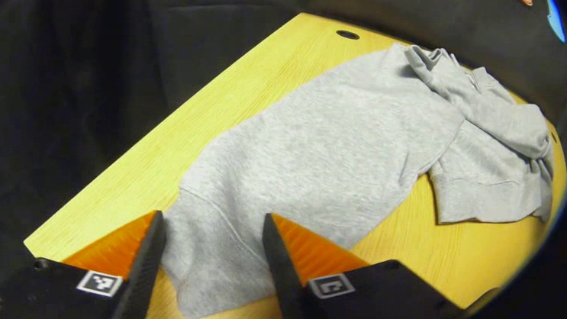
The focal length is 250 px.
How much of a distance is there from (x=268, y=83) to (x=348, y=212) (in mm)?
193

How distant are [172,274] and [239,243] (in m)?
0.045

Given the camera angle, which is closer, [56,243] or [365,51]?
[56,243]

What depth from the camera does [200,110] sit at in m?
0.225

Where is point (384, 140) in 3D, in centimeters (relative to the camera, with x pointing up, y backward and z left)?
(1.7, -22.5, -9.9)

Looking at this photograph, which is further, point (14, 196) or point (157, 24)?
point (157, 24)

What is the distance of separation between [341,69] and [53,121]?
1.693 feet

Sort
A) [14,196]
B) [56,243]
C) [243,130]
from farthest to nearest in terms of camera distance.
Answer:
[14,196]
[243,130]
[56,243]

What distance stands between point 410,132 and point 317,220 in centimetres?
15.3

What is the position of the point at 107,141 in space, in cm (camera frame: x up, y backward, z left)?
(3.6, -49.9, 43.6)

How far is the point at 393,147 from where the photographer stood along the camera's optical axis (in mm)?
219

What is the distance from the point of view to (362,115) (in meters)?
0.245

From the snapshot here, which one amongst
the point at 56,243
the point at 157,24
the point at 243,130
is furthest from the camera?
the point at 157,24

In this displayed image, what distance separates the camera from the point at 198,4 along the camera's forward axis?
1.529 feet

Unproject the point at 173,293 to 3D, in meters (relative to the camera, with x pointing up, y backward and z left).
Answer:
(-0.094, -0.115, 0.055)

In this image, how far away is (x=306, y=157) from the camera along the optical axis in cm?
19.8

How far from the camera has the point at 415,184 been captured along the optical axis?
0.672 ft

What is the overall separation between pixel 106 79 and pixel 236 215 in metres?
0.507

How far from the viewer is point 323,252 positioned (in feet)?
0.361

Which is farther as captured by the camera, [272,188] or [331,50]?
[331,50]

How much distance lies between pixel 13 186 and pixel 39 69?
0.266 metres

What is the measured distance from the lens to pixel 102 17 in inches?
12.25

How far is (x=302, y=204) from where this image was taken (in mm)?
170
